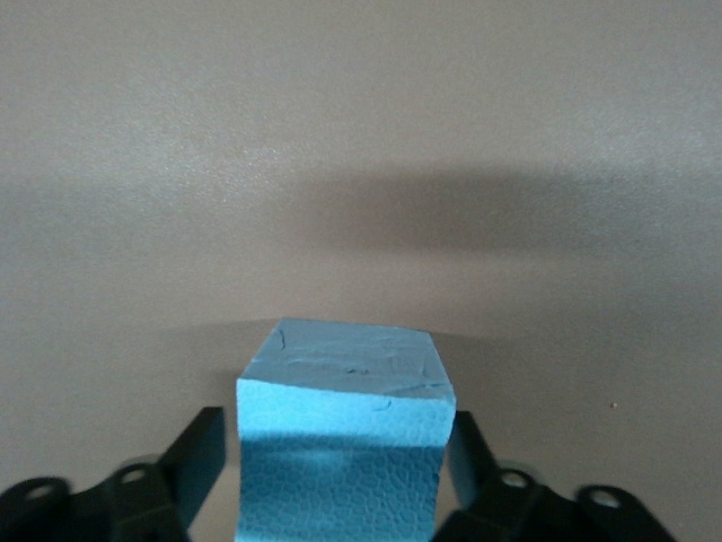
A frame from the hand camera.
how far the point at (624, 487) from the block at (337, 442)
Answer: Roughly 5.5 in.
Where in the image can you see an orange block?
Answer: I can't tell, because I don't see any orange block.
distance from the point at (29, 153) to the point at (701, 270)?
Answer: ~10.0 in
